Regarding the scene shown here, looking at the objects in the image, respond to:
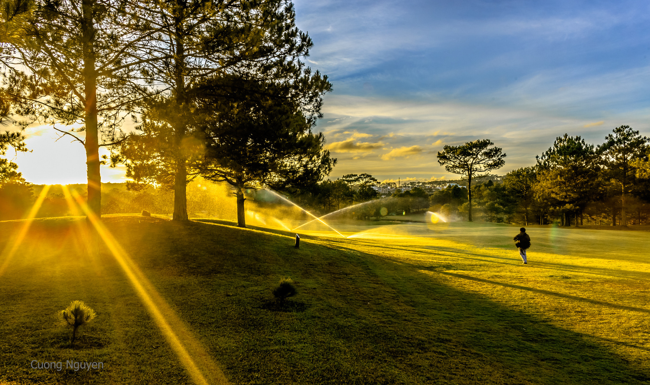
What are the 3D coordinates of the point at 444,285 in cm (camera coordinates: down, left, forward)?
(337, -432, 1097)

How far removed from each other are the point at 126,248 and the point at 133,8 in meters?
8.51

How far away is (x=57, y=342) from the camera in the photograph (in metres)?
5.20

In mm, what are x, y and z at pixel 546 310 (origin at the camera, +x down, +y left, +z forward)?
(3206, -6003, 8234)

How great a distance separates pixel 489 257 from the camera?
17.7m

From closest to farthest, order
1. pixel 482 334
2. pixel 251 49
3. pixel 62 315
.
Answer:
1. pixel 62 315
2. pixel 482 334
3. pixel 251 49

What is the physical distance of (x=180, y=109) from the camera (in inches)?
439

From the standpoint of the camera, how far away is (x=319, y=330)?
6.44 meters

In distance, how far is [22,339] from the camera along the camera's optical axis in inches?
205

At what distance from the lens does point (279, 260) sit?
1279cm

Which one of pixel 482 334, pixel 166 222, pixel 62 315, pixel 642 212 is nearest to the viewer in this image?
pixel 62 315

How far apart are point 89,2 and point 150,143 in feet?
15.1

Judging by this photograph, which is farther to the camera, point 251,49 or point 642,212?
point 642,212

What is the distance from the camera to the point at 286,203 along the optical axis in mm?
75125

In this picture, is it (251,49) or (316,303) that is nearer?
(316,303)

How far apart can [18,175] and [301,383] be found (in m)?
23.6

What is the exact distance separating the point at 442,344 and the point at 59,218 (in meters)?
18.8

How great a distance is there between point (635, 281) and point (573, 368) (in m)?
9.60

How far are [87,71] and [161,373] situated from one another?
10667 mm

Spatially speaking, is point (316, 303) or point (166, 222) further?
point (166, 222)

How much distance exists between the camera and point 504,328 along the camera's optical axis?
22.9 feet

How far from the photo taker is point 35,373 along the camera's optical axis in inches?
169

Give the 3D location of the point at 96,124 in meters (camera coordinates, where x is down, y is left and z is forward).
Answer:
(-2.44, 8.25, 10.98)
